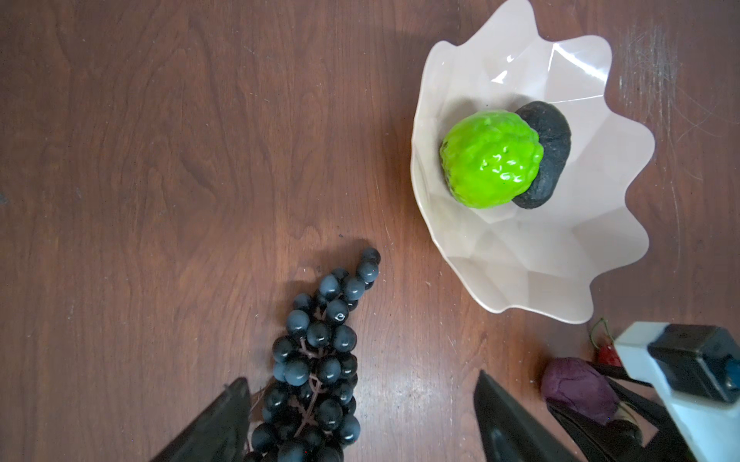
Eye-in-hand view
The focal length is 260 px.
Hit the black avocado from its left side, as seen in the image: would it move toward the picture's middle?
No

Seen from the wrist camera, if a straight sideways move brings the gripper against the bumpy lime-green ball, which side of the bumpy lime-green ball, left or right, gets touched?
Left

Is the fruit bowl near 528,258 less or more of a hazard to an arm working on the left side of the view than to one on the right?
Less

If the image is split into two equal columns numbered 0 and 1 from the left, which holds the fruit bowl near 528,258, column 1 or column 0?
Column 1

